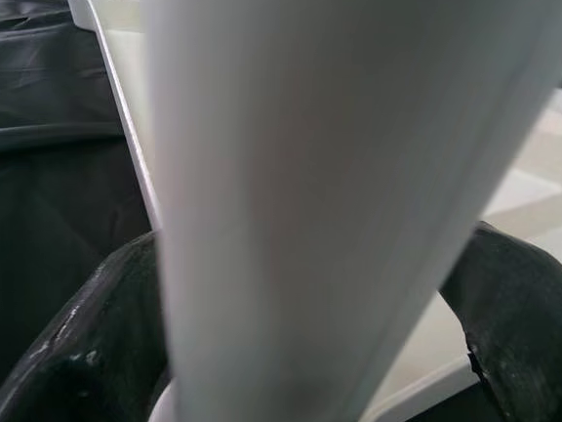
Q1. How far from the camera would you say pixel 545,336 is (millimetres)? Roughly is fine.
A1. 63 mm

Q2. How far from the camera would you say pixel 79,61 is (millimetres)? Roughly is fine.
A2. 347 mm

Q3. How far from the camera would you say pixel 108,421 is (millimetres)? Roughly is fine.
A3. 63 mm

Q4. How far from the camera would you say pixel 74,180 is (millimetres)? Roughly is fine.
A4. 232 mm

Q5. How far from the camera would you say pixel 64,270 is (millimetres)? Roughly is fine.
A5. 193 mm

